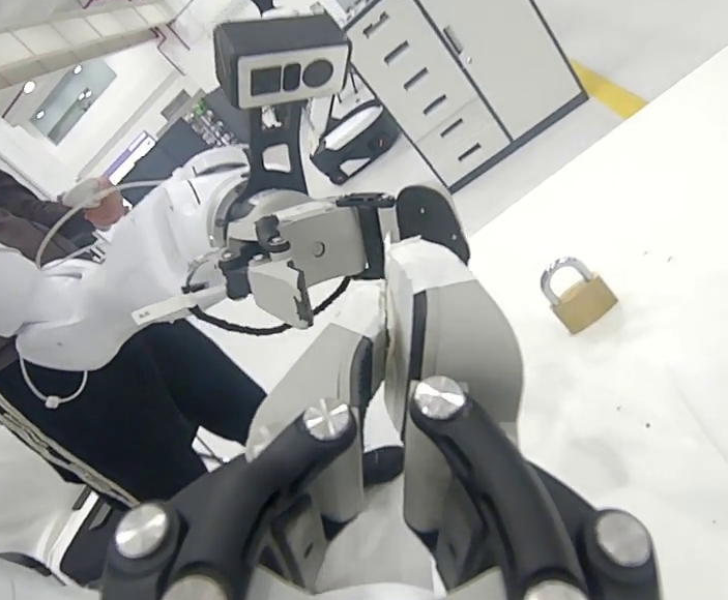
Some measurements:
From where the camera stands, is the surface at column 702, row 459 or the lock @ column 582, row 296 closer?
The surface at column 702, row 459
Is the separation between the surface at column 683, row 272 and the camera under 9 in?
No
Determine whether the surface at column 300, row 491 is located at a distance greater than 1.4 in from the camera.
Yes
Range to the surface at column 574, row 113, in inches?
~76.2 in
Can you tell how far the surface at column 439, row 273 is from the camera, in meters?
~0.102 m
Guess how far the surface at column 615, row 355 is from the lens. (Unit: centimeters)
~35.1 cm
